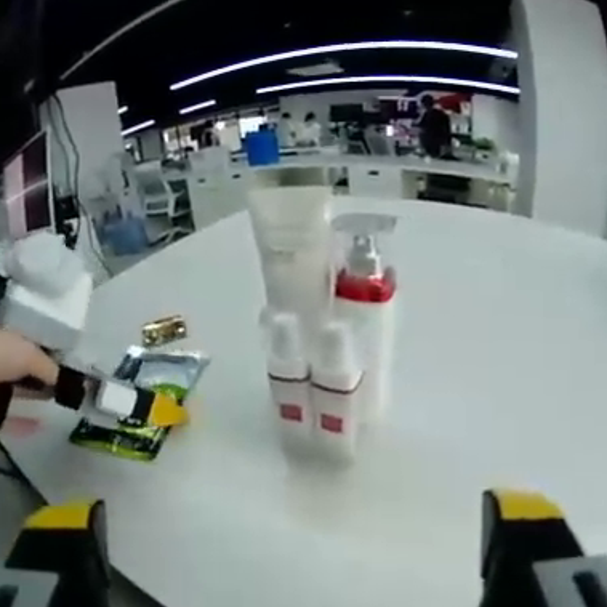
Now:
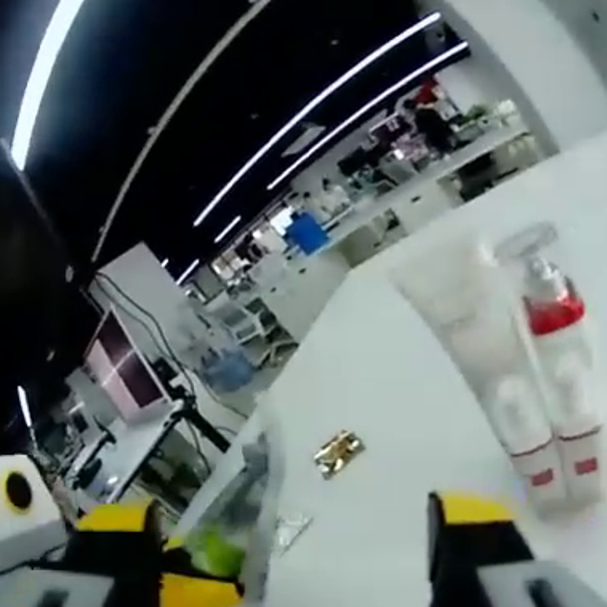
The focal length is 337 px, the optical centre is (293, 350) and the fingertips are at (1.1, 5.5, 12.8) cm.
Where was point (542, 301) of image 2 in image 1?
[355, 272]
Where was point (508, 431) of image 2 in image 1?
[271, 353]
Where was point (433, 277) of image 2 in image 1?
[280, 211]
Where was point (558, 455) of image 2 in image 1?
[308, 398]
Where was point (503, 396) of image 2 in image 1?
[276, 321]
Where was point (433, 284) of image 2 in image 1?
[277, 215]
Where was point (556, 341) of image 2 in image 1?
[354, 309]
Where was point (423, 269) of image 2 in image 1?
[277, 201]
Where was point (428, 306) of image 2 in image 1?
[265, 230]
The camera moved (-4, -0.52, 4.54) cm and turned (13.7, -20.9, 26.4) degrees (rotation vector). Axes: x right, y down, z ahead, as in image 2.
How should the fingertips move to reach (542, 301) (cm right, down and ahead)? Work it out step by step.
Match in image 1: (355, 272)
Lens distortion: too large to triangulate
Depth by eye: about 14.3 cm
Right of the camera: about 13.3 cm
Down from the camera: about -2.6 cm
From the fingertips = (right, down, depth) - fingertips = (13.3, -2.6, 14.3) - (1.1, 5.5, 12.8) = (12.2, -8.1, 1.5) cm
Is that point where the fingertips would close? no
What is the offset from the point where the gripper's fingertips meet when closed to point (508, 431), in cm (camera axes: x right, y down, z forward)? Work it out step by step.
Match in image 1: (271, 353)
Lens distortion: too large to triangulate
Depth by eye: about 14.4 cm
Right of the camera: about 11.1 cm
Down from the camera: about 4.2 cm
From the fingertips = (right, down, depth) - fingertips = (11.1, 4.2, 14.4) - (1.1, 5.5, 12.8) = (10.0, -1.3, 1.6) cm
Is that point where the fingertips would close? no
